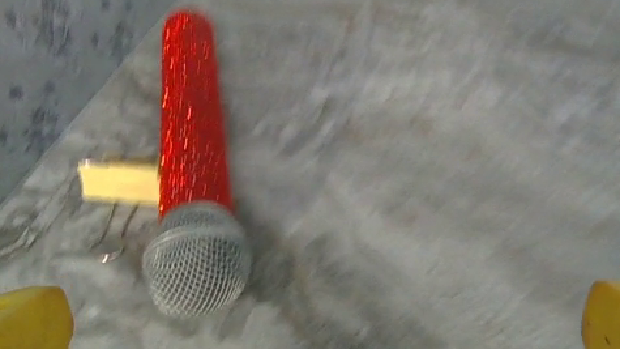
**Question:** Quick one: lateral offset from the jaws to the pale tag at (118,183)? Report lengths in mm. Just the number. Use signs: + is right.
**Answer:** -119

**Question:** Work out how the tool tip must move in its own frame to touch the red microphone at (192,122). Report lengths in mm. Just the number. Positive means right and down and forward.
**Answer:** (-77, 59, 204)

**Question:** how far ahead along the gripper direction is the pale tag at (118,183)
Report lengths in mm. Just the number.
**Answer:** 183

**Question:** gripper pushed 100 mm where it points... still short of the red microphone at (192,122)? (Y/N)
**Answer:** Y

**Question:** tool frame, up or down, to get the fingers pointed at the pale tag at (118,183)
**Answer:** down

